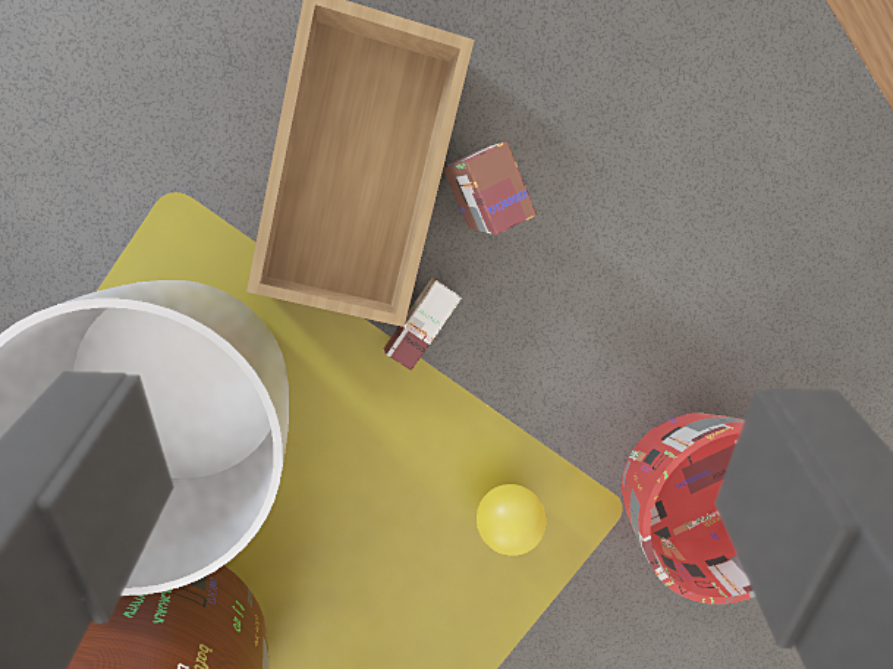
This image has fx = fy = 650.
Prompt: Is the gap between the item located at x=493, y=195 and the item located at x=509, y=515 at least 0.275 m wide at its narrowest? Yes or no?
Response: no

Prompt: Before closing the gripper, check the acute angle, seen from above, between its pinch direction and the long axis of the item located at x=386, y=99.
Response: about 77 degrees

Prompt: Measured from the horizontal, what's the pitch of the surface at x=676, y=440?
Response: about 80 degrees

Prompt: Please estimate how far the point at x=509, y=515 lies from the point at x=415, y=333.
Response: about 0.121 m

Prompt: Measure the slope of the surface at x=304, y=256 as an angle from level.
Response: about 0 degrees

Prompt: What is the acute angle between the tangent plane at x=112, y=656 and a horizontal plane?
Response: about 88 degrees

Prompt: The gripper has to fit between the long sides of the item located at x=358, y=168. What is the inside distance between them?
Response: about 0.072 m

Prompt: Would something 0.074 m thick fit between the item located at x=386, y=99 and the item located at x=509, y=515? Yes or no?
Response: yes

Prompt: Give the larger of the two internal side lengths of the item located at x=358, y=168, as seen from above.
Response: about 0.136 m

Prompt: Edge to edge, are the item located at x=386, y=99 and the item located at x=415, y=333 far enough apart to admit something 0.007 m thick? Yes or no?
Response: no

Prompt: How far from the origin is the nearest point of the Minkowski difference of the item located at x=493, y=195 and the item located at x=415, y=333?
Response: about 0.035 m

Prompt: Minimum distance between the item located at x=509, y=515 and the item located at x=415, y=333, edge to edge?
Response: about 0.093 m

